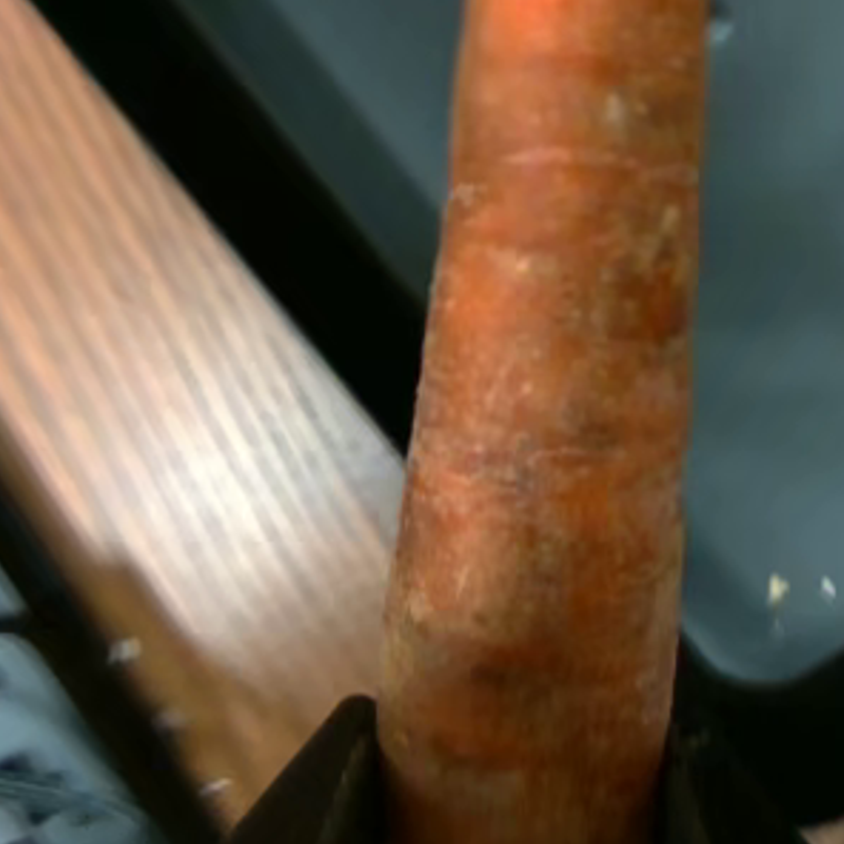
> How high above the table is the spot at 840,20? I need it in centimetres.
approx. 0.0 centimeters
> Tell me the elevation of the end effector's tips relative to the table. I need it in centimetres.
approx. 11.6 centimeters
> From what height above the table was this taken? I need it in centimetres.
approx. 19.9 centimeters
